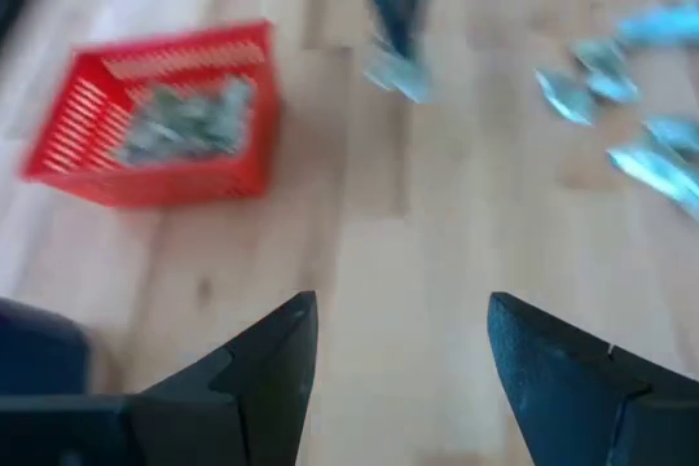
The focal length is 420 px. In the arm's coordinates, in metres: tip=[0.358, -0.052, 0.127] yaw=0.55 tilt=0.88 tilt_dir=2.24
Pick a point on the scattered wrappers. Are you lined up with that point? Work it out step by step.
Scattered wrappers: at (672, 143)
Where the gripper would land if lowered straight down: (421, 391)
Error right in the picture ≈ 0.149 m
Error up in the picture ≈ 0.124 m
Picture right, in the arm's axes = (cos(yaw), sin(yaw)) = (cos(0.55), sin(0.55)) = (0.853, 0.523)
Picture up, in the arm's axes = (-sin(yaw), cos(yaw)) = (-0.523, 0.853)
Move = error right * picture right + error up * picture up = 0.149 * (0.853, 0.523) + 0.124 * (-0.523, 0.853) = (0.062, 0.184) m
New position = tip + move = (0.358, -0.052) + (0.062, 0.184) = (0.420, 0.132) m
Distance to move = sqrt(0.062^2 + 0.184^2) = 0.194 m
Lined up (within 0.02 m)? 0.194 >= 0.02, so no
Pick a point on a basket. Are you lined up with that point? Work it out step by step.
Basket: at (157, 131)
Where the gripper would land if lowered straight down: (421, 391)
Error right in the picture ≈ -0.171 m
Error up in the picture ≈ 0.171 m
Picture right, in the arm's axes = (cos(yaw), sin(yaw)) = (cos(0.55), sin(0.55)) = (0.853, 0.523)
Picture up, in the arm's axes = (-sin(yaw), cos(yaw)) = (-0.523, 0.853)
Move = error right * picture right + error up * picture up = -0.171 * (0.853, 0.523) + 0.171 * (-0.523, 0.853) = (-0.235, 0.056) m
New position = tip + move = (0.358, -0.052) + (-0.235, 0.056) = (0.123, 0.004) m
Distance to move = sqrt((-0.235)^2 + 0.056^2) = 0.242 m
Lined up (within 0.02 m)? 0.242 >= 0.02, so no
